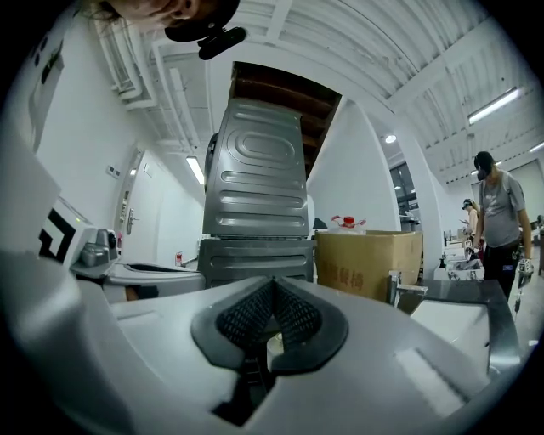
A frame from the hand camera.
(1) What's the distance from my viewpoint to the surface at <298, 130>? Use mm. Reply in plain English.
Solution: The depth of the surface at <298, 130> is 690 mm.
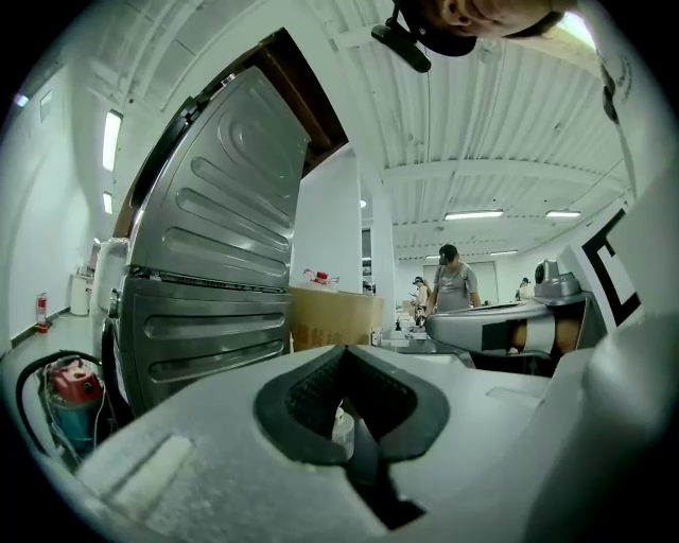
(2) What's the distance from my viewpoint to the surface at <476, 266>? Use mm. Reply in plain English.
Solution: The depth of the surface at <476, 266> is 4506 mm.
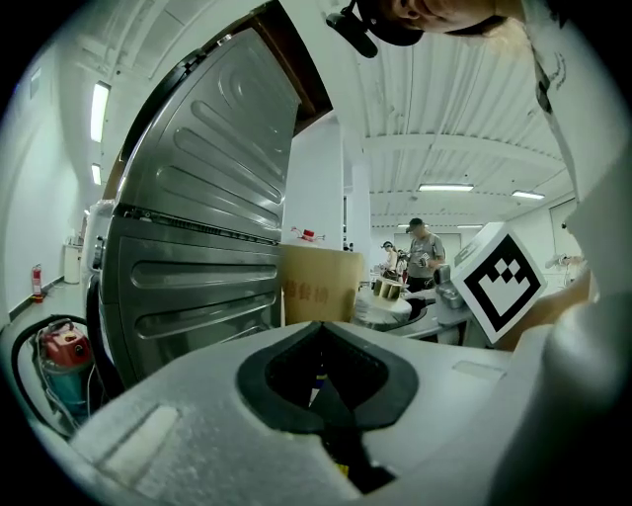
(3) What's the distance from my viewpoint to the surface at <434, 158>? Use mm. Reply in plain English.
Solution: The depth of the surface at <434, 158> is 1924 mm.
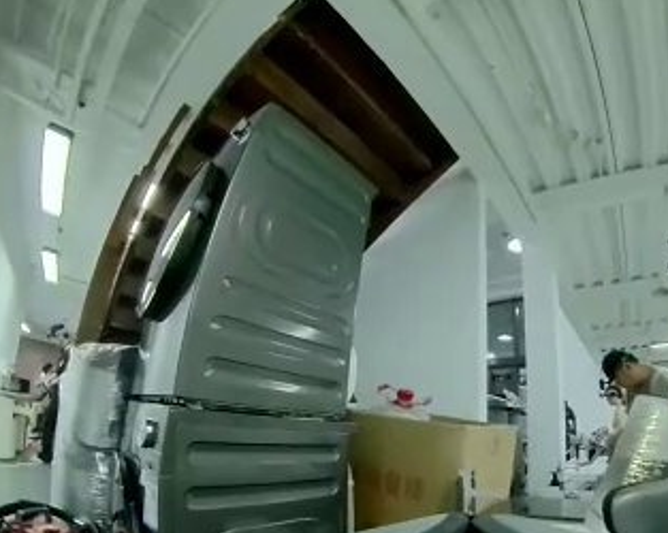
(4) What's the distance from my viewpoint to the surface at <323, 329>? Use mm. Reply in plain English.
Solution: The depth of the surface at <323, 329> is 909 mm.
